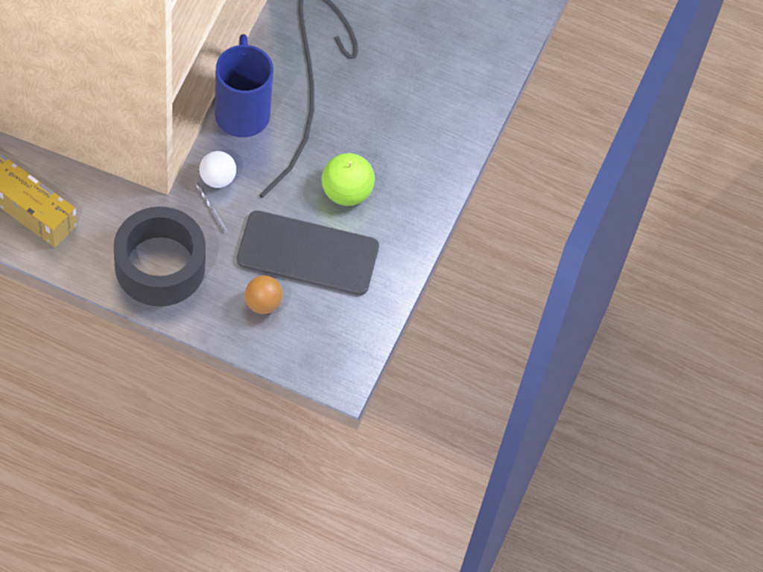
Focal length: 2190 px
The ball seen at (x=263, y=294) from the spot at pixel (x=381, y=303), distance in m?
Approx. 0.14 m
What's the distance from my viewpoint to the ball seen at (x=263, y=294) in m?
Approx. 2.48 m
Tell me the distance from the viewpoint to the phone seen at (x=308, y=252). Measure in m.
Approx. 2.54 m
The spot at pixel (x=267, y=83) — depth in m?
Approx. 2.54 m
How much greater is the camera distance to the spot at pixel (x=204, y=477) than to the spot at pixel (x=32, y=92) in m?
Approx. 0.75 m
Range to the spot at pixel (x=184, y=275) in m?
Approx. 2.47 m
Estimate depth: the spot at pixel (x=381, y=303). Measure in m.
Approx. 2.53 m
